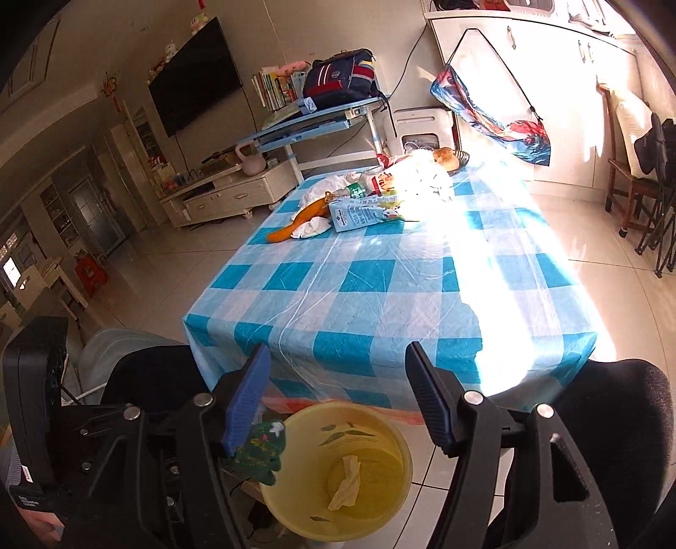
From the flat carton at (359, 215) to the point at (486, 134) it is 104.7 cm.
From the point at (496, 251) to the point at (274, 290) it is 26.5 cm.
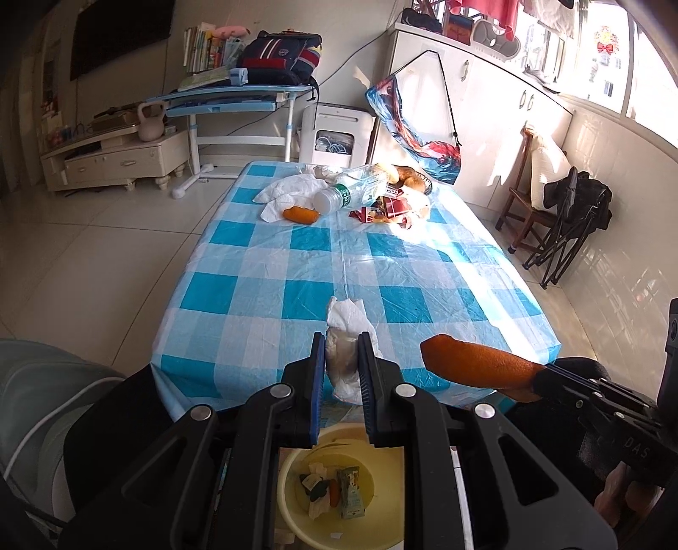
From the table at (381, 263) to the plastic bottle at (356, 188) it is 14.0 cm.
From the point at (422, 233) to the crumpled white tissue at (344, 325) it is 33.1 cm.
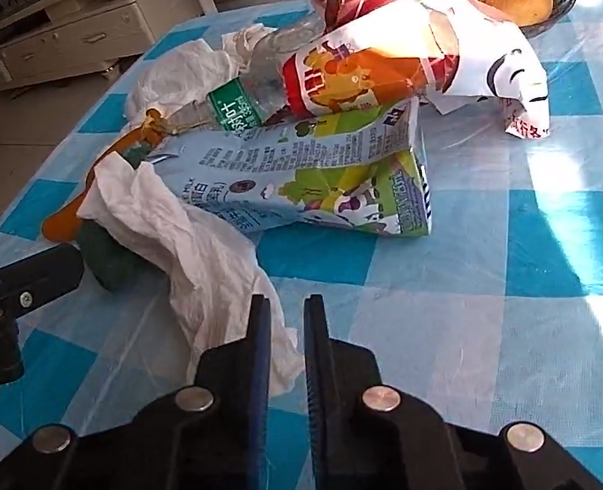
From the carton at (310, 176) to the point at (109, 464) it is 13.3 cm.
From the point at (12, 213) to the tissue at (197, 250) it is 22.0 cm.
